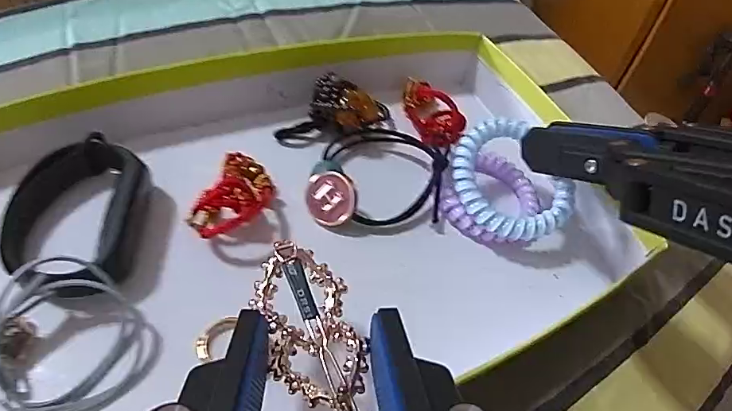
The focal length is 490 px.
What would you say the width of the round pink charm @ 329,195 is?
1.9 centimetres.
